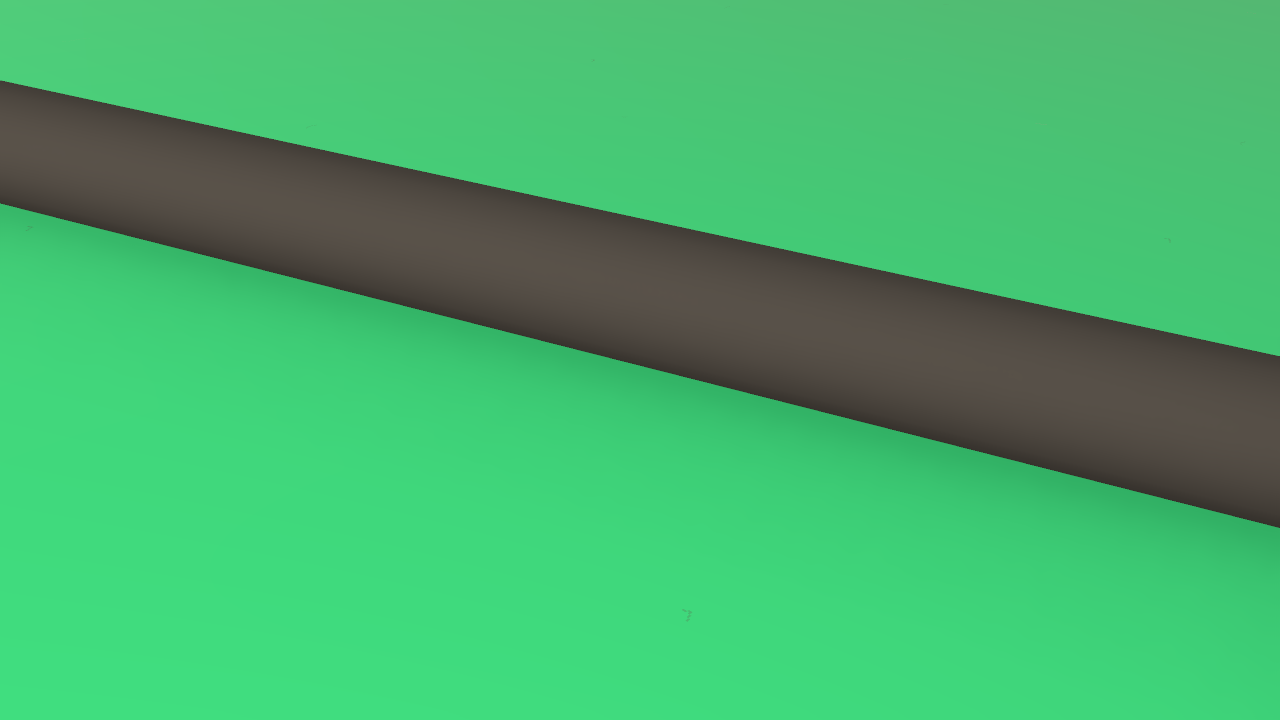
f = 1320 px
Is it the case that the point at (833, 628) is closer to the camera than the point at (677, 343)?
Yep.
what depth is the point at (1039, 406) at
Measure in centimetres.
19.4 centimeters.
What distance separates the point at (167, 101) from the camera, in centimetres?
33.5 centimeters.
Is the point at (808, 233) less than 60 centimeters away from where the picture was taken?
Yep.
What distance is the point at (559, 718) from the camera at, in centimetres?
15.8 centimeters.
